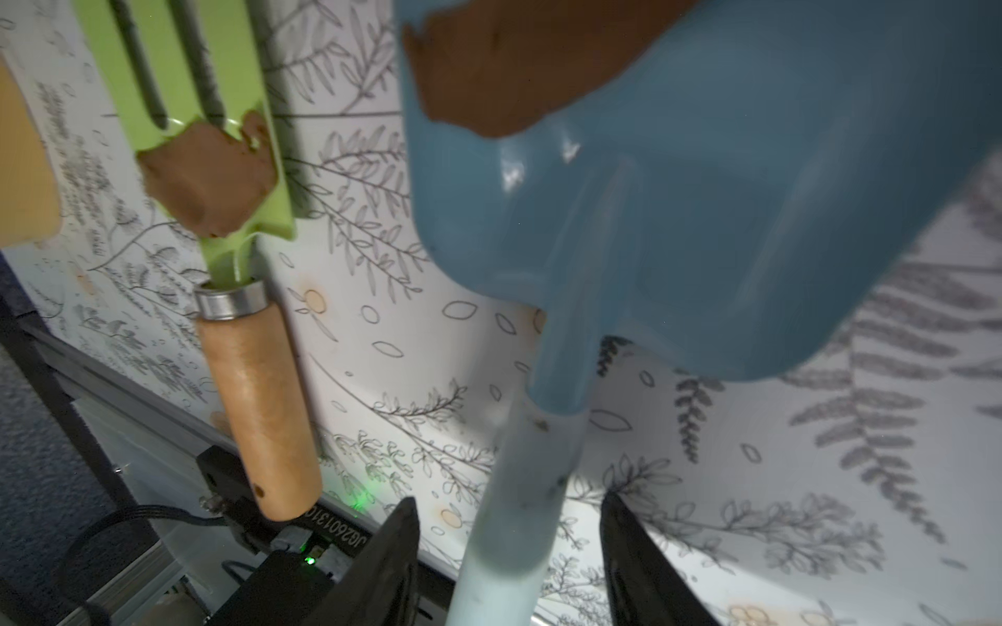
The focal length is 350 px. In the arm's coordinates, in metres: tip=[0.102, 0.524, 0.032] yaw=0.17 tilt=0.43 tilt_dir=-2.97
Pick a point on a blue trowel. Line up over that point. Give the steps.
Blue trowel: at (705, 216)
Spot straight below the gripper: (508, 515)
Gap right in the image: about 0.030 m
Gap up in the image: about 0.076 m
Image right, in the arm's axes = (cos(yaw), sin(yaw)) = (cos(0.17), sin(0.17)) = (0.986, 0.169)
Image up, in the arm's axes = (-sin(yaw), cos(yaw)) = (-0.169, 0.986)
Move = gap right * image right + gap up * image up = 0.030 * (0.986, 0.169) + 0.076 * (-0.169, 0.986) = (0.017, 0.080) m
Target = tip + move = (0.102, 0.524) + (0.017, 0.080) = (0.119, 0.604) m
Length of the move = sqrt(0.017^2 + 0.080^2) = 0.082 m
Lined up already (within 0.02 m)? 0.082 >= 0.02, so no
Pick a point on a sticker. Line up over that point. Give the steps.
Sticker: at (335, 533)
Spot straight below the gripper: (508, 515)
Gap right in the image: about -0.094 m
Gap up in the image: about -0.075 m
Image right, in the arm's axes = (cos(yaw), sin(yaw)) = (cos(0.17), sin(0.17)) = (0.986, 0.169)
Image up, in the arm's axes = (-sin(yaw), cos(yaw)) = (-0.169, 0.986)
Move = gap right * image right + gap up * image up = -0.094 * (0.986, 0.169) + (-0.075) * (-0.169, 0.986) = (-0.080, -0.090) m
Target = tip + move = (0.102, 0.524) + (-0.080, -0.090) = (0.022, 0.434) m
Length of the move = sqrt((-0.080)^2 + (-0.090)^2) = 0.120 m
Lined up already (within 0.02 m)? 0.120 >= 0.02, so no
